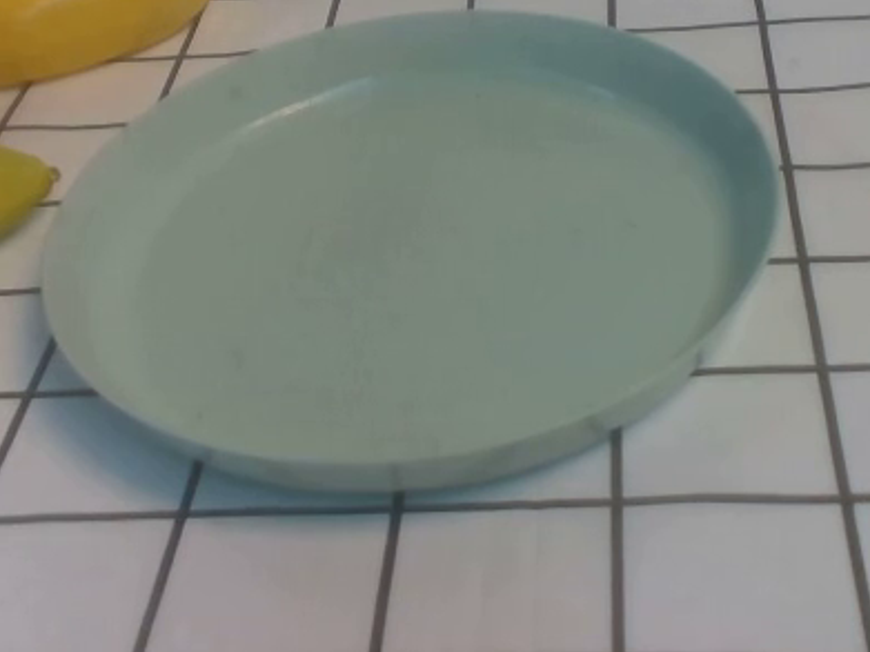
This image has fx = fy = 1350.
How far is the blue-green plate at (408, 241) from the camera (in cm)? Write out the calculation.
Real size ≈ 18.7 cm
Edges: (43, 275), (774, 229)
Size in pixels = √((774 - 43)² + (275 - 229)²) = 732 px
Depth = focal length · real size / size in pixels = 1350 · 18.7 / 732 = 34.5 cm
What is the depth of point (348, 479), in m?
0.295
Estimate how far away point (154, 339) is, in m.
0.351
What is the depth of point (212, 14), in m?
0.492
